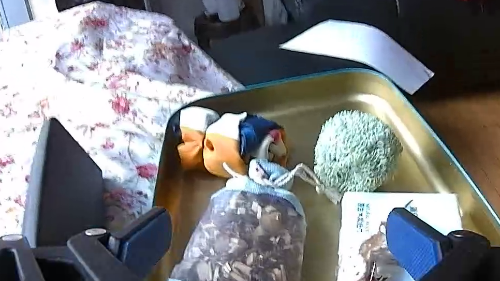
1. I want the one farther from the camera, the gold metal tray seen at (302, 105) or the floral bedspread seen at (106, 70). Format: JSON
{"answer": "floral bedspread"}
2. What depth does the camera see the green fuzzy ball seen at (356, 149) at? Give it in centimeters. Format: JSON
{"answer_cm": 24.1}
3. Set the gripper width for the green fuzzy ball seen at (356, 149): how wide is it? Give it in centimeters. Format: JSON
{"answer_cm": 5.5}
